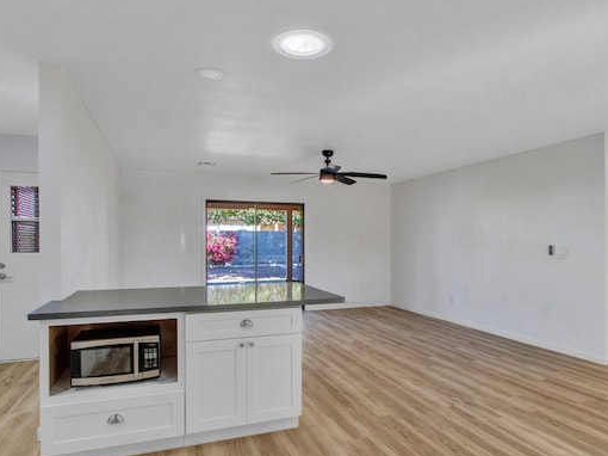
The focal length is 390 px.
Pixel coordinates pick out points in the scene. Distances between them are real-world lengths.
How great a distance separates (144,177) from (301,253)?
9.76ft

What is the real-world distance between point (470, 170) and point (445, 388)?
3603 mm

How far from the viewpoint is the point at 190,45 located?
232cm

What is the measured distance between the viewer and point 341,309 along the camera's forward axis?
7.41 meters

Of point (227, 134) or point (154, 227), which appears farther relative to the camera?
point (154, 227)

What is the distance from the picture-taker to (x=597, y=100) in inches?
124

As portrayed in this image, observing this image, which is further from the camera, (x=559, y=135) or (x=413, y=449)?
(x=559, y=135)

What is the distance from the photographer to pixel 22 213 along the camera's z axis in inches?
175

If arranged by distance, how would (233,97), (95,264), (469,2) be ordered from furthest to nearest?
(95,264) → (233,97) → (469,2)

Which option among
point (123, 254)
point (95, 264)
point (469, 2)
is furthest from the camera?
point (123, 254)

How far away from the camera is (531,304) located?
4.83m

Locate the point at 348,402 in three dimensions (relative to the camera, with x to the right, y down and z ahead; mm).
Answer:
(359, 1392, 3114)

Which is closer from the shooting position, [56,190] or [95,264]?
[56,190]

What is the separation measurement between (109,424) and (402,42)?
8.96 ft

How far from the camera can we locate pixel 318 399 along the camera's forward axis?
3188mm

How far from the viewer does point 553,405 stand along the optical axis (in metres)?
3.00

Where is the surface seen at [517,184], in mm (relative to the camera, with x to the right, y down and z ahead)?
(2798, -568, 5065)

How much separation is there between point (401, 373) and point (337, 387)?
75 cm

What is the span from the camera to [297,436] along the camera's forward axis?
102 inches

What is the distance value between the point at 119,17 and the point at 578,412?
394 cm

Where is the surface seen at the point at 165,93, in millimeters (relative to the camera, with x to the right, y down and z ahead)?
(-1062, -1028, 3089)

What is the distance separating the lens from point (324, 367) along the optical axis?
4.03 metres

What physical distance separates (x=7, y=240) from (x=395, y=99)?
13.9 feet
